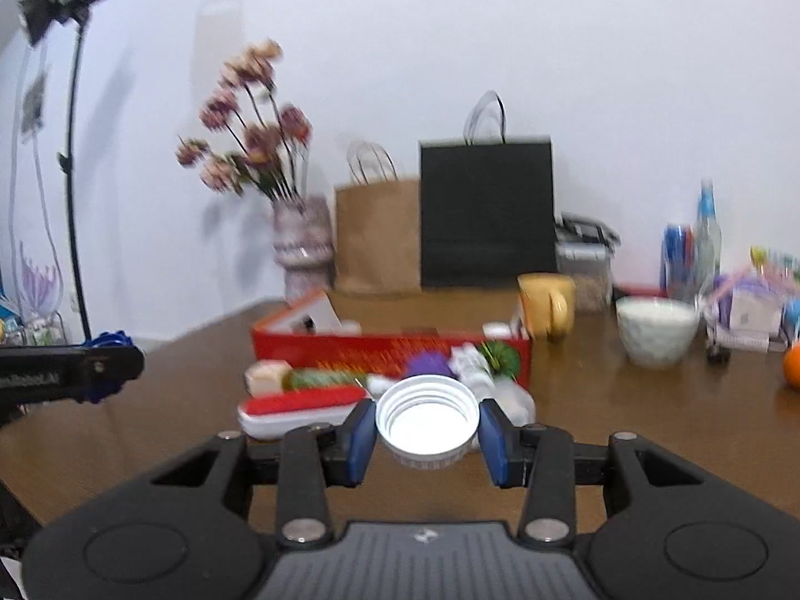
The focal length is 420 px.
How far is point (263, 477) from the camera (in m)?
0.088
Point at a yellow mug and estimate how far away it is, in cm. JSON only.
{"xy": [548, 294], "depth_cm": 61.8}
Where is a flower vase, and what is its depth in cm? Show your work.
Location: (304, 239)
Edges: (275, 252), (333, 246)
Size in the image = sqrt((333 - 275)^2 + (252 - 246)^2) = 58 px
True size ≈ 12.8 cm
Distance = focal length * true size / size in the image = 420 * 12.8 / 58 = 92.7 cm
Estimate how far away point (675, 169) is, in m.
0.725
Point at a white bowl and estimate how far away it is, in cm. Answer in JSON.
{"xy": [656, 330], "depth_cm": 45.5}
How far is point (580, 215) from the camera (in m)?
0.807
